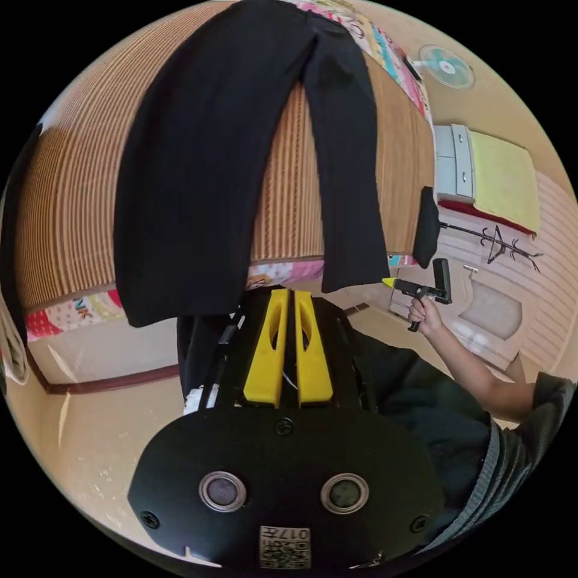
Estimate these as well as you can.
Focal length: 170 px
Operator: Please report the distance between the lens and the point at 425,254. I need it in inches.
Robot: roughly 24.0in
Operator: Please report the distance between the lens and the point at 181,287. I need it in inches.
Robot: roughly 7.4in
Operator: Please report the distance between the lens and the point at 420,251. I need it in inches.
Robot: roughly 23.7in
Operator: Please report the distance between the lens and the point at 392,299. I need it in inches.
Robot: roughly 88.5in
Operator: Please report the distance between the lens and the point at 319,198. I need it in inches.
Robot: roughly 10.3in
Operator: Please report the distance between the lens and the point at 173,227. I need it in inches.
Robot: roughly 6.3in
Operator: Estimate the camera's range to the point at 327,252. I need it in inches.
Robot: roughly 11.3in
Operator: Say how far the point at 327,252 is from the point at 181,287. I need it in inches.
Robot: roughly 9.2in
